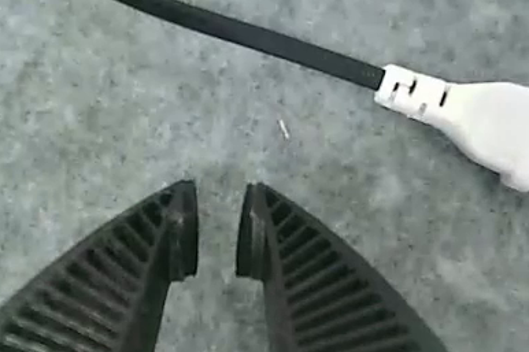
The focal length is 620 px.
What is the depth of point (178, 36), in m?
0.140
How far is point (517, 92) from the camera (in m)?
0.136
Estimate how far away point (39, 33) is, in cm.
13.6
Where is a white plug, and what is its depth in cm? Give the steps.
Pixel: (503, 123)
Endpoints: (491, 169), (502, 82)
Span in pixels = sqrt((502 - 491)^2 + (169 - 82)^2) = 88 px
True span ≈ 1.9 cm
Distance from the camera = focal length * true span / span in pixels = 620 * 1.9 / 88 = 13.4 cm
